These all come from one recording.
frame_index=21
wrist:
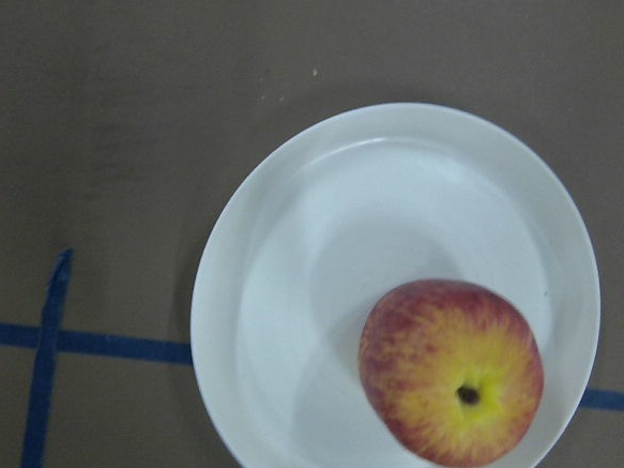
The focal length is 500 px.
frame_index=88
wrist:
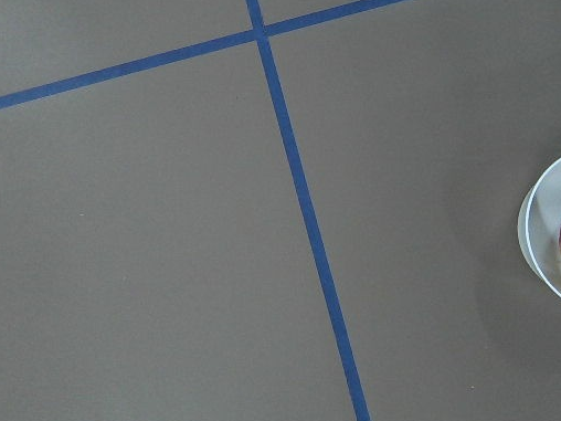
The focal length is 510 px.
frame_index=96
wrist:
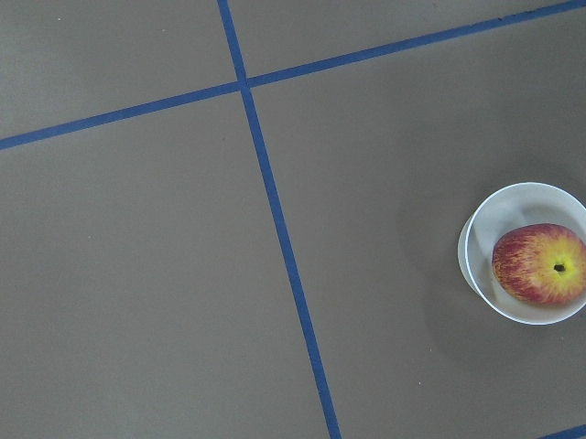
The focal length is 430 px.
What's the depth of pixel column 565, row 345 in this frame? 0.396 metres.
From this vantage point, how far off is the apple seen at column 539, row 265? 0.336 metres.
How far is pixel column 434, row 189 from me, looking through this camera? 0.408 metres.
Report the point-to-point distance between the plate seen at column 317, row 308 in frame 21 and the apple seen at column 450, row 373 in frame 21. 0.064 metres.
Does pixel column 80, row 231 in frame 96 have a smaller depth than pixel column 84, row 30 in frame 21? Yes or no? No.
